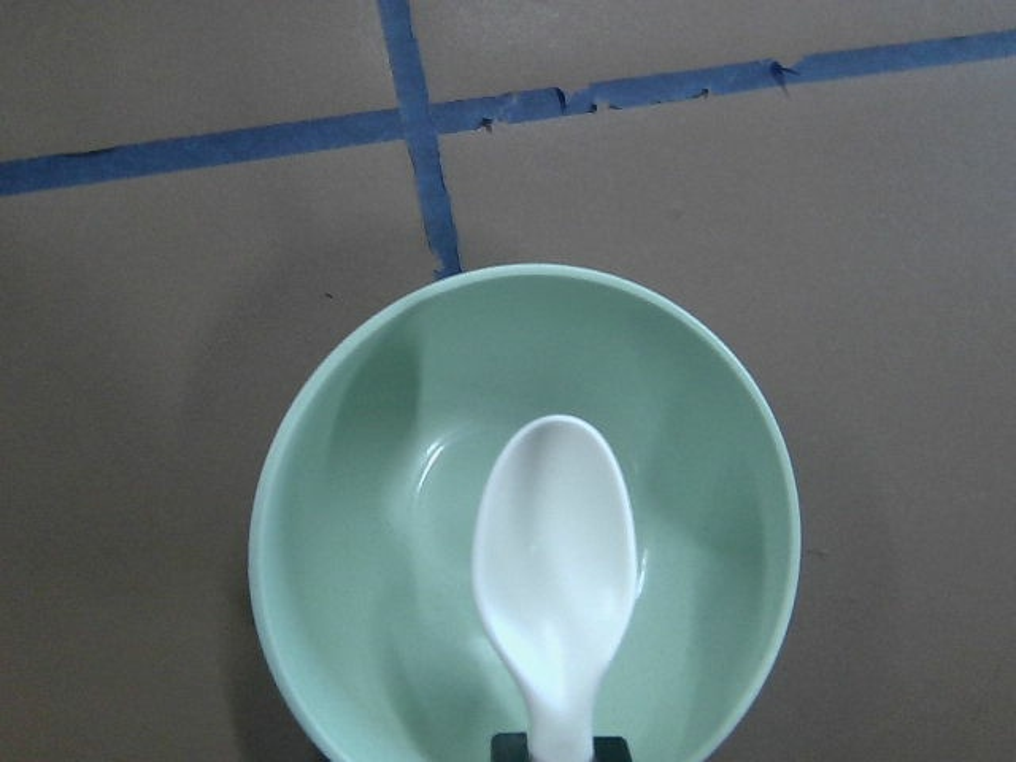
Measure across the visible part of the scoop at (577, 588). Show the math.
Physical size ≈ 3.8 cm
Endpoints: (473, 588), (638, 588)
Size in the image = 638 − 473 = 165 px
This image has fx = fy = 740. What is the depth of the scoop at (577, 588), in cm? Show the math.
Distance = focal length × physical size ÷ size in the image = 740 × 3.8 ÷ 165 = 17.0 cm
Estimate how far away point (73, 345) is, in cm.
21.0
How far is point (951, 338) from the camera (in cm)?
26.3
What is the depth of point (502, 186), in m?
0.235
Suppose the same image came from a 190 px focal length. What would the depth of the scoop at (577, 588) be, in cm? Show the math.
Distance = focal length × physical size ÷ size in the image = 190 × 3.8 ÷ 165 = 4.4 cm
